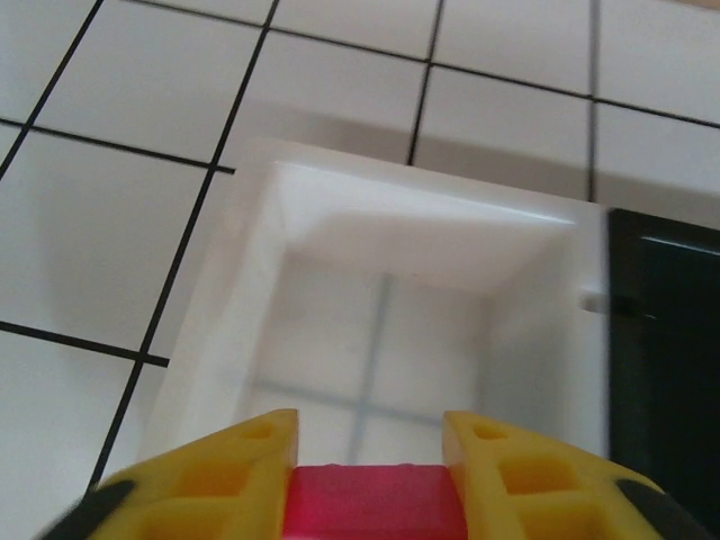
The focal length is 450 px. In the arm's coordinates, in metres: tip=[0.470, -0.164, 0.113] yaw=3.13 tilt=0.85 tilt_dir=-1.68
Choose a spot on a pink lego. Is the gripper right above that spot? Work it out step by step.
Pink lego: pixel (371, 501)
Where the gripper would land: (337, 441)
Offset right in the picture: about 0.000 m
Offset up in the picture: about -0.012 m
Picture right, in the arm's axes = (cos(yaw), sin(yaw)) = (cos(3.13), sin(3.13)) = (-1.000, 0.012)
Picture up, in the arm's axes = (-sin(yaw), cos(yaw)) = (-0.012, -1.000)
Move = offset right * picture right + offset up * picture up = 0.000 * (-1.000, 0.012) + (-0.012) * (-0.012, -1.000) = (0.000, 0.012) m
Target = tip + move = (0.470, -0.164) + (0.000, 0.012) = (0.470, -0.152) m
Length of the move = sqrt(0.000^2 + 0.012^2) = 0.012 m
Lined up (within 0.02 m)? 0.012 < 0.02, so yes
